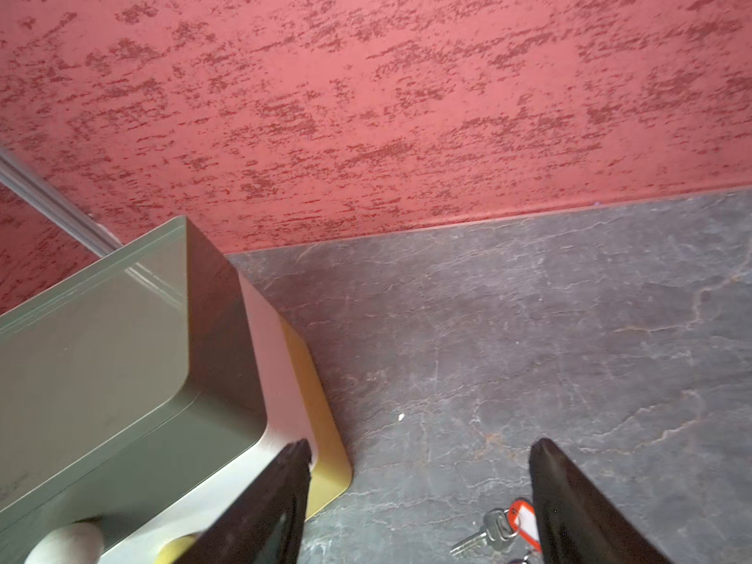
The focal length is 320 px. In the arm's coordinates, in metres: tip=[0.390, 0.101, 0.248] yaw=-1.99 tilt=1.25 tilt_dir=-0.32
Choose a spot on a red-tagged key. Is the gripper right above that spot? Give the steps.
Red-tagged key: pixel (522, 520)
Where the gripper would land: (496, 554)
Offset right in the image ≈ 0.024 m
Offset up in the image ≈ 0.020 m
Image right, in the arm's axes = (cos(yaw), sin(yaw)) = (cos(-1.99), sin(-1.99)) = (-0.407, -0.913)
Image up, in the arm's axes = (-sin(yaw), cos(yaw)) = (0.913, -0.407)
Move = offset right · image right + offset up · image up = 0.024 · (-0.407, -0.913) + 0.020 · (0.913, -0.407) = (0.008, -0.030) m
Target = tip + move = (0.390, 0.101) + (0.008, -0.030) = (0.398, 0.071) m
Distance to move = √(0.008² + (-0.030)²) = 0.031 m
Lined up (within 0.02 m)? 0.031 ≥ 0.02, so no
